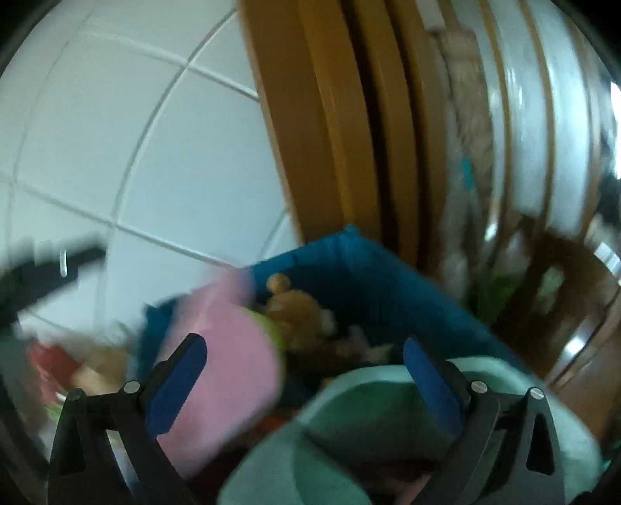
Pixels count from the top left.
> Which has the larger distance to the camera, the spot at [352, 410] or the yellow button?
Not in the image.
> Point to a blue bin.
[361, 272]
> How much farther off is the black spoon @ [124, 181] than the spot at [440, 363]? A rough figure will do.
Black spoon not visible.
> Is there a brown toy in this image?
Yep.
